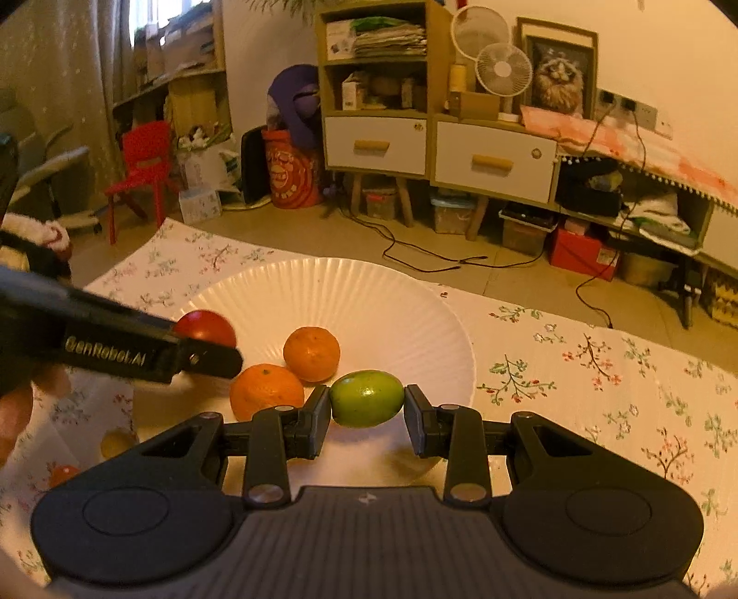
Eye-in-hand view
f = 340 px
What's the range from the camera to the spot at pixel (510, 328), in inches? Around 10.4 inches
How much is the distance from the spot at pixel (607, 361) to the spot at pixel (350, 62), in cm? Around 111.4 centimeters
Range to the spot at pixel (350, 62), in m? Around 0.895 meters
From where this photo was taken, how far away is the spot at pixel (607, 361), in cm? Around 22.5 centimeters
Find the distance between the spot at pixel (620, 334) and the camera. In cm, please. Around 24.4 centimeters
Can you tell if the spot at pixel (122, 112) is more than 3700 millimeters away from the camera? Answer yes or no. No
